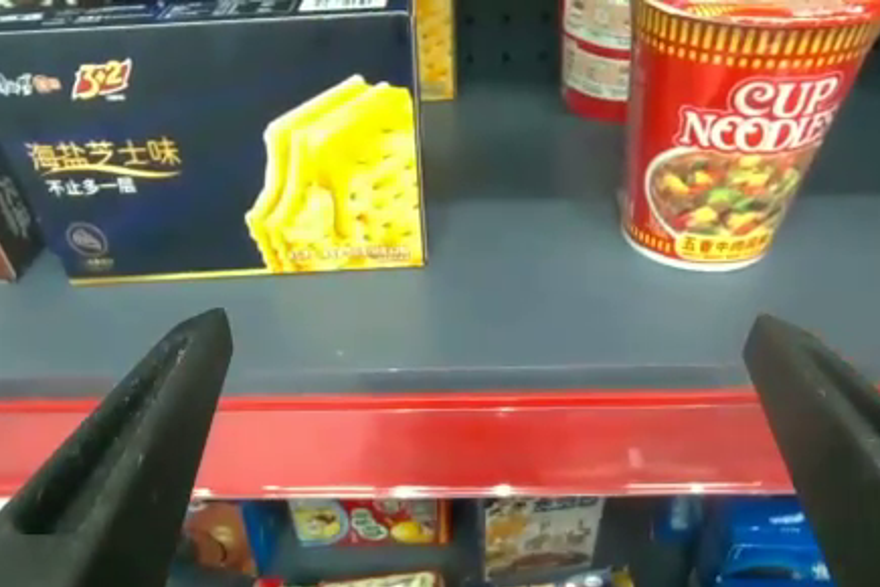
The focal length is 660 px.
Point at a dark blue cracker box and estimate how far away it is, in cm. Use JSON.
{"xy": [205, 122], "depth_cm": 24.6}
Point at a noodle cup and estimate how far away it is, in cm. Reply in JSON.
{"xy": [745, 67], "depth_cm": 21.9}
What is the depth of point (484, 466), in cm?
24.5
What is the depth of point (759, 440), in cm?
23.9
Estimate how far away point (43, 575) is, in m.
0.07
